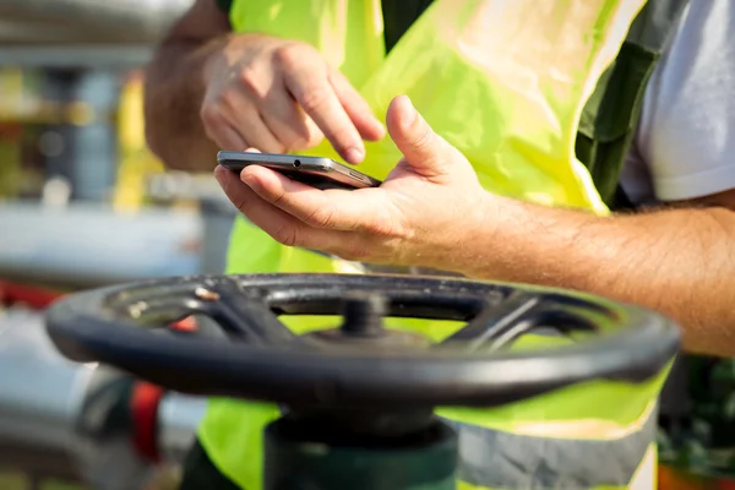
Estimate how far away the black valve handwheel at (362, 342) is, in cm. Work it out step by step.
Endpoints: (47, 326), (672, 354)
True size ≈ 36.0 cm
Apparent size = √((672 − 47)² + (354 − 326)²) = 626 px
Focal length ≈ 960 px
Distance = focal length × true size / apparent size = 960 × 36.0 / 626 = 55.2 cm
